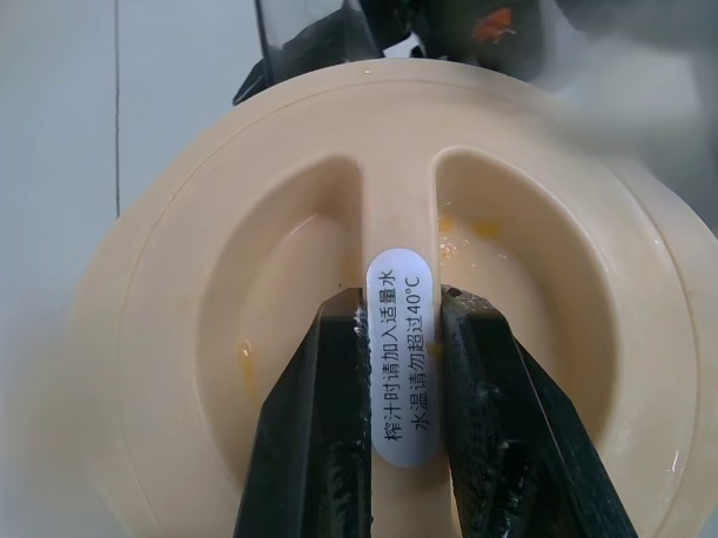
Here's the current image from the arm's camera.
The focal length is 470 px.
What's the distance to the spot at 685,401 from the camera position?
Close to 90mm.
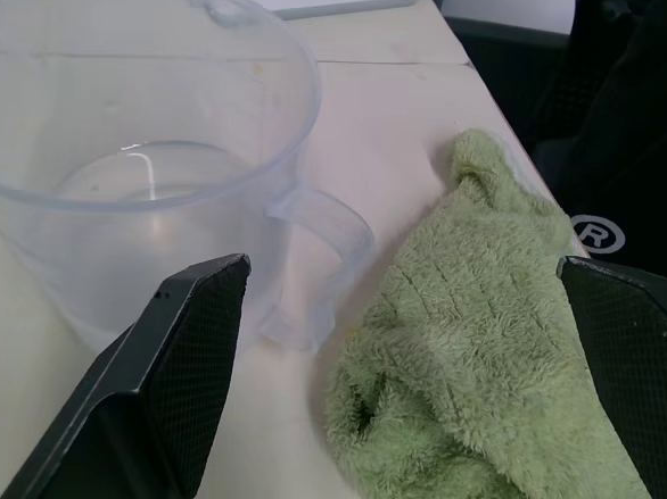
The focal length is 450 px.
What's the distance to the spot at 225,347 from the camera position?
Close to 87mm.
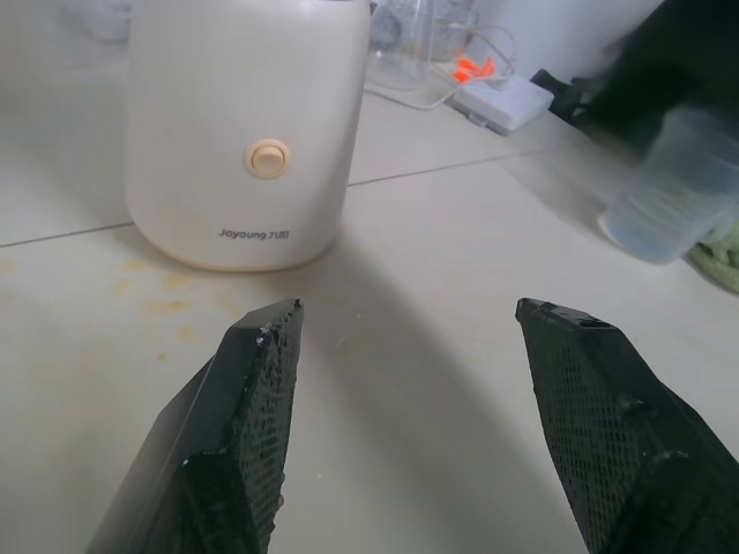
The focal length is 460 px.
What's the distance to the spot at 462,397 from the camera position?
Close to 240mm.
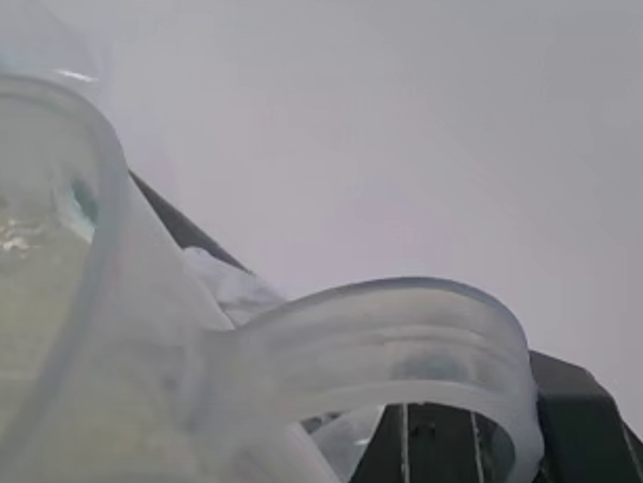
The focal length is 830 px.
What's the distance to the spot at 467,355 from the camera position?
Close to 79mm.
